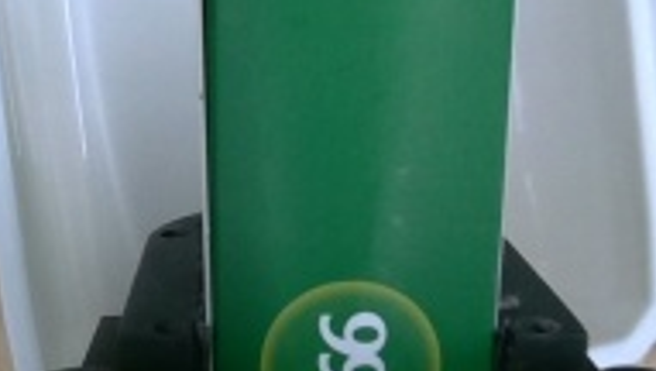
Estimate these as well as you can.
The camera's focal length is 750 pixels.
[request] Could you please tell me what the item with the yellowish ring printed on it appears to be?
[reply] It appears to be a green box or carton.
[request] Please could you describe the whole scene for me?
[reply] A green, box-like item with a yellowish ring and white lettering near the bottom fills the middle of the view. Black gripper parts sit on either side of it. Behind it is a pale, glossy surface with raised edges, perhaps a white tray or bin.
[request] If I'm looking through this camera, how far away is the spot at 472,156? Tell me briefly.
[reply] About 70 mm.
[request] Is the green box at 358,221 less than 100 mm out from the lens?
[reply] yes
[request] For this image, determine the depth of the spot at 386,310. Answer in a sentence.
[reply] The spot at 386,310 sits about 71 mm away.
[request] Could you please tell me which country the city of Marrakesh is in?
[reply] Marrakesh is in Morocco.
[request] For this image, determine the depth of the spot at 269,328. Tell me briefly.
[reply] Depth: 71 mm.
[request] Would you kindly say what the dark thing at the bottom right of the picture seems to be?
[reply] It seems to be a black part of the gripper, with a small hole in it.
